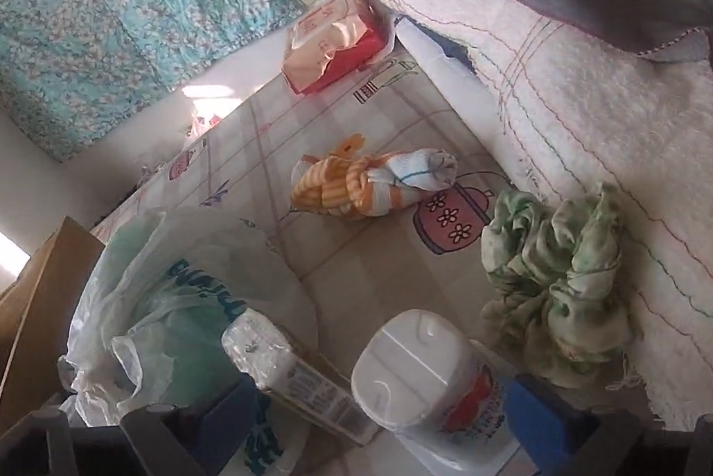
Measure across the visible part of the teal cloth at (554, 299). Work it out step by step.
Real size ≈ 7.4 cm
Edge pixels: (549, 206), (560, 385)
Size in the image = √((560 − 549)² + (385 − 206)²) = 179 px
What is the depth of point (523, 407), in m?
0.117
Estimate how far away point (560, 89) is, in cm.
24.4
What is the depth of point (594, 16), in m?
0.249
